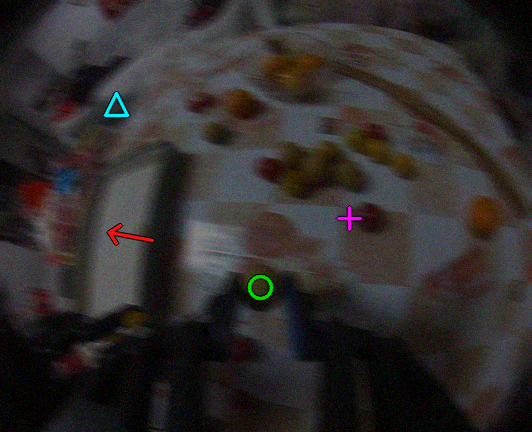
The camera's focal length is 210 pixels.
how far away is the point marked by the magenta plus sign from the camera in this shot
Approximately 162 millimeters.

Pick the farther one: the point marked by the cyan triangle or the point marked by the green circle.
The point marked by the cyan triangle.

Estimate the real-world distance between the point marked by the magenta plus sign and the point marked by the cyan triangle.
Approximately 1883 millimeters.

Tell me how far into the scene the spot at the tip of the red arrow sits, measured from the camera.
Approximately 253 millimeters.

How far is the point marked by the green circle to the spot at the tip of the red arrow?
Approximately 276 millimeters.

